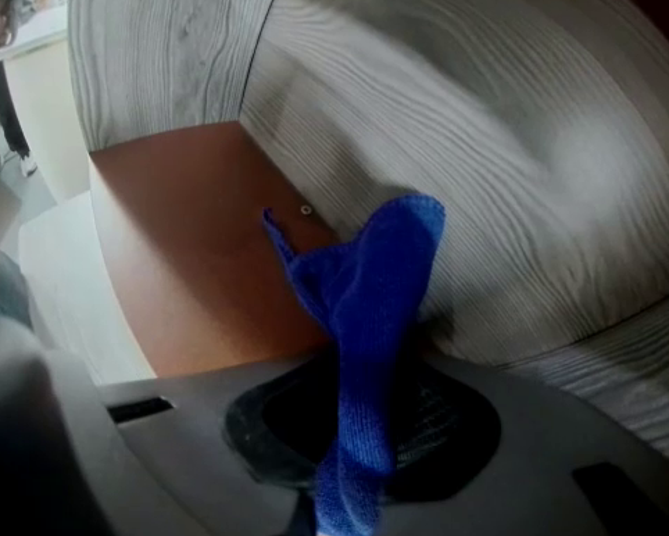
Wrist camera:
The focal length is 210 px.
1. How far does the blue cloth seen at (375,278) lie from the point of view of this shot?
9.7 centimetres
2. Work out how far the grey wood wall seen at (526,132) is from the blue cloth seen at (375,278).
9.3 centimetres
3. What's the z-distance of the surface at (419,90) from the camera?
7.0 centimetres
4. Which is closer to where the photo was taken from, the surface at (450,338) or the surface at (550,254)?
the surface at (550,254)
5. What's the depth of the grey wood wall seen at (526,132) in this frame?
5.1 centimetres
6. depth of the surface at (489,164)
6.8 centimetres
7. Can you tell me which is farther away, the surface at (283,193) or the surface at (430,90)?
the surface at (283,193)
8. How far away from the viewer does the surface at (560,193) sit?
5.2 centimetres
